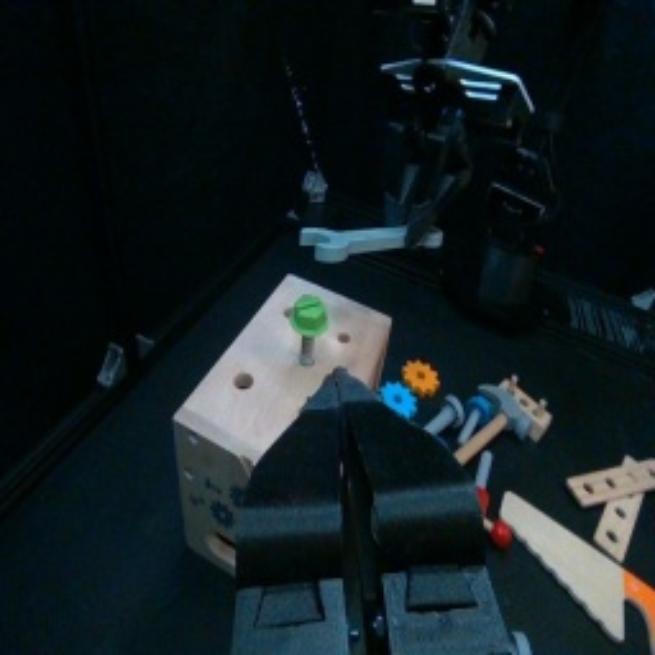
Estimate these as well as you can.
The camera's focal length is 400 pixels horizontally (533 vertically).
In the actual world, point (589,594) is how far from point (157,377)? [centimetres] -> ~51.5 cm
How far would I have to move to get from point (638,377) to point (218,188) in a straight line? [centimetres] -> ~72.4 cm
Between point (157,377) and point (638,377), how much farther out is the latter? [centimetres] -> ~14.3 cm
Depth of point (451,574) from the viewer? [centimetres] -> ~7.1 cm
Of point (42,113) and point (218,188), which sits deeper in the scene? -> point (218,188)
